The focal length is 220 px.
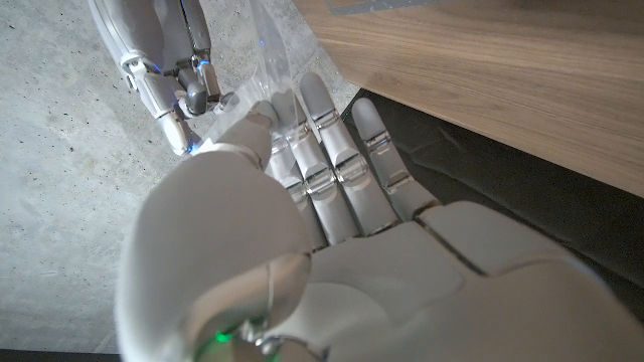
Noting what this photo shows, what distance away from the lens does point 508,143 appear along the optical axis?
1.189ft

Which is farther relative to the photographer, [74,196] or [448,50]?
[74,196]

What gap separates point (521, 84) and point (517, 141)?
109mm

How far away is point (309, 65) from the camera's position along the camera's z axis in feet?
2.578

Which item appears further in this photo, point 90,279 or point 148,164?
point 90,279

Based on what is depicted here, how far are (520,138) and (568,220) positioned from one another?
11.8 centimetres

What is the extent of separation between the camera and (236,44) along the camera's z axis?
2.206 ft

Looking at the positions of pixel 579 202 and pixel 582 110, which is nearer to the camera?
pixel 582 110

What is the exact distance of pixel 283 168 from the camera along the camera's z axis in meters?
0.130

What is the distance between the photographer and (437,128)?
0.504m

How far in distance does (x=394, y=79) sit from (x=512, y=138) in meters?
0.269

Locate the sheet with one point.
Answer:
(269, 55)

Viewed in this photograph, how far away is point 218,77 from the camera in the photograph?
27.28 inches

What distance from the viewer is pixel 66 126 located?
2.003 feet

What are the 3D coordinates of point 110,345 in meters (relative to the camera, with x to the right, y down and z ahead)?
(-0.929, 0.655, 1.007)

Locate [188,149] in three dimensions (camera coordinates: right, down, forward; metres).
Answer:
(-0.107, -0.029, 0.187)

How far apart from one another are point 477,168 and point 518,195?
0.249ft

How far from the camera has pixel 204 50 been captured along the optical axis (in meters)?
0.246
